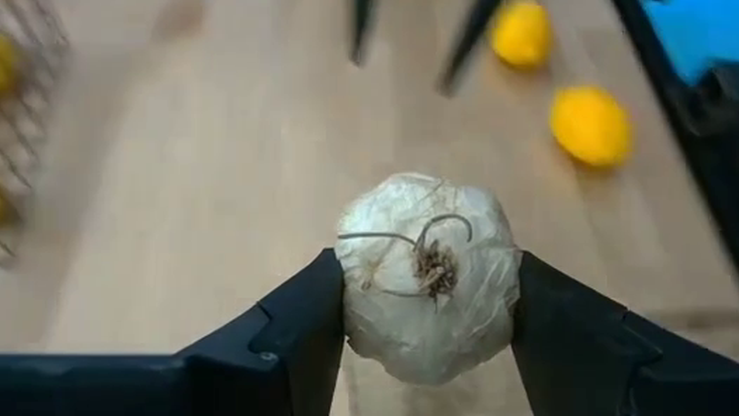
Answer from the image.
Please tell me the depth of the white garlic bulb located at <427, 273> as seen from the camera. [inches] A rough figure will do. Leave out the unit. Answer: 4
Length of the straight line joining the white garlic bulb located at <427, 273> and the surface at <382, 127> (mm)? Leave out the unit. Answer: 305
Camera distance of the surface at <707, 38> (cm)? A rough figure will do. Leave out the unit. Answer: 42
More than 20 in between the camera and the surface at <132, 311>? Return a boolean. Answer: false
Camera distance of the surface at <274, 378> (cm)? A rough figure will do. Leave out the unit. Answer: 6
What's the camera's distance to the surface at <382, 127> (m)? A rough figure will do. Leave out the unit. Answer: 0.38
